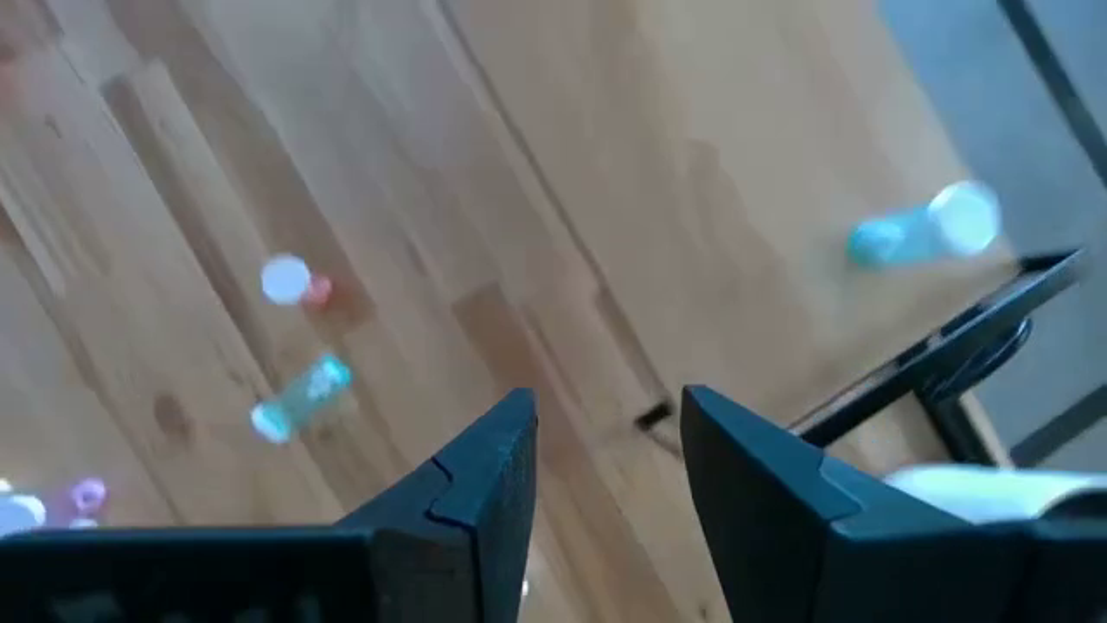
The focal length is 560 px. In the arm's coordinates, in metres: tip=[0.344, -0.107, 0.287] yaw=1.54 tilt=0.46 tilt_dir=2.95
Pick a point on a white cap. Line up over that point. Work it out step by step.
White cap: pixel (286, 276)
Spot straight below the gripper: (546, 380)
Gap right in the image ~ -0.156 m
Gap up in the image ~ 0.060 m
Image right, in the arm's axes = (cos(yaw), sin(yaw)) = (cos(1.54), sin(1.54)) = (0.031, 1.000)
Image up, in the arm's axes = (-sin(yaw), cos(yaw)) = (-1.000, 0.031)
Move = gap right * image right + gap up * image up = -0.156 * (0.031, 1.000) + 0.060 * (-1.000, 0.031) = (-0.065, -0.154) m
Goal = tip + move = (0.344, -0.107) + (-0.065, -0.154) = (0.279, -0.261) m
Distance to move = sqrt((-0.065)**2 + (-0.154)**2) = 0.167 m
Lined up before moving (within 0.02 m)? 0.167 >= 0.02, so no
